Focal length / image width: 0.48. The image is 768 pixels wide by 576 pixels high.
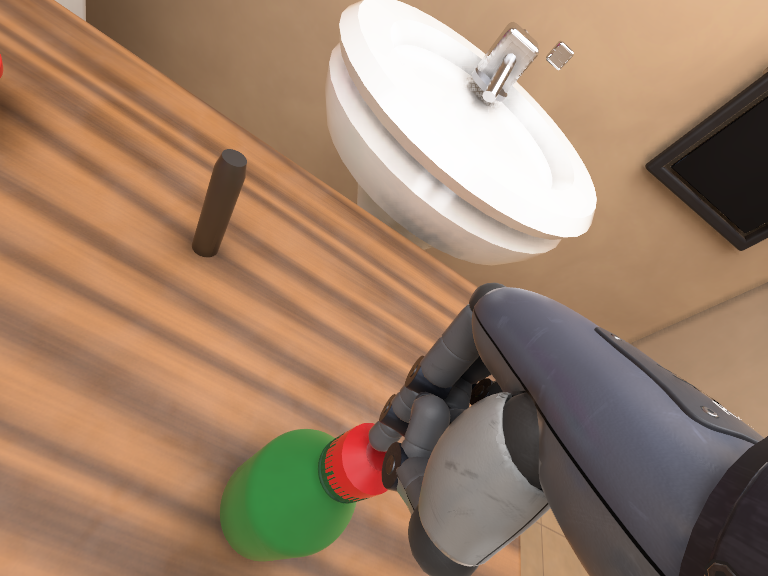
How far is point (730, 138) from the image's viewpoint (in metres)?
1.190

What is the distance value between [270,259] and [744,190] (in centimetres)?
160.7

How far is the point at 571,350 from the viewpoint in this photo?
3.63 inches

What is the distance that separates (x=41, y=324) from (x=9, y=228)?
0.094 m

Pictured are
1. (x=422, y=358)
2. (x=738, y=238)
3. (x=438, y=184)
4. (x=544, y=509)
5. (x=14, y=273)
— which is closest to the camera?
(x=544, y=509)

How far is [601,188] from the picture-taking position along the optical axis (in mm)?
1423

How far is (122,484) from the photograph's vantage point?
268mm

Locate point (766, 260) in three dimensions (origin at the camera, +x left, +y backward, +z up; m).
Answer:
(-1.460, -1.459, 0.105)

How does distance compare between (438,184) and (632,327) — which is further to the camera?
(632,327)

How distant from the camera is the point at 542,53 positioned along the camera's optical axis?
46.67 inches

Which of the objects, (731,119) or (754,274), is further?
(754,274)

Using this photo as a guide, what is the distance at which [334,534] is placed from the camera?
233mm

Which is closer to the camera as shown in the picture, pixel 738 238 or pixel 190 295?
pixel 190 295

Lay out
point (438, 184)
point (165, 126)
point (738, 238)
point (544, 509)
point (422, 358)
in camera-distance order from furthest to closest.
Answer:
point (738, 238) > point (438, 184) > point (165, 126) > point (422, 358) > point (544, 509)

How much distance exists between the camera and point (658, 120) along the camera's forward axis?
1233 mm

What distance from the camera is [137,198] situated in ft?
1.285

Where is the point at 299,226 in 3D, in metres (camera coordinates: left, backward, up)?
(0.108, -0.491, 0.079)

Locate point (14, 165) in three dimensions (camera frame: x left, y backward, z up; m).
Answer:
(0.334, -0.345, 0.111)

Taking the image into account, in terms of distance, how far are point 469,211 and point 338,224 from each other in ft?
0.652

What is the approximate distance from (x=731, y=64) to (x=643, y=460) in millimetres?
1556

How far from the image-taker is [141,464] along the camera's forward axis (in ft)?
0.916

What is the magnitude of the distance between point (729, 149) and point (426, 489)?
1.624 meters

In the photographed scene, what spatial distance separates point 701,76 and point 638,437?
1.534 metres
